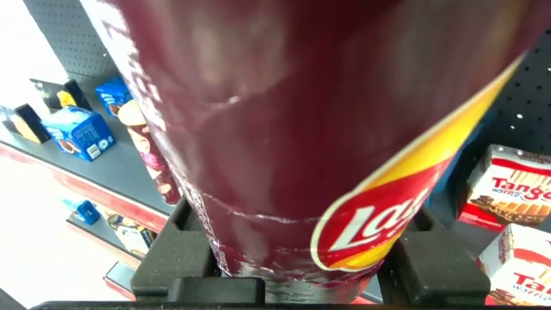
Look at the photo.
[request] What's the camera depth reading for the spot at pixel (451, 205)? Tell me briefly.
[reply] The depth of the spot at pixel (451, 205) is 20.3 inches.
[request] What's the 3D distance the spot at pixel (58, 173) to the spot at pixel (294, 212)? Use a full sentence.
[reply] distance from the spot at pixel (58, 173) to the spot at pixel (294, 212) is roughly 31.0 inches
[request] Which of the spot at pixel (294, 212) and the spot at pixel (523, 244) is the camera farther from? Use a full sentence.
[reply] Given the spot at pixel (294, 212) and the spot at pixel (523, 244), the farther one from the lens is the spot at pixel (523, 244).
[request] What's the depth of the spot at pixel (144, 205) in this frame? Use a full sentence.
[reply] The spot at pixel (144, 205) appears at a camera distance of 21.4 inches.
[request] Depth-wise, the spot at pixel (491, 232) or the spot at pixel (98, 77): which comes first? Use a full sentence.
[reply] Comparing the spot at pixel (491, 232) with the spot at pixel (98, 77), the nearer to the camera is the spot at pixel (491, 232).
[request] Give me the depth of the spot at pixel (58, 173). Use a full sentence.
[reply] In this image, the depth of the spot at pixel (58, 173) is roughly 25.5 inches.
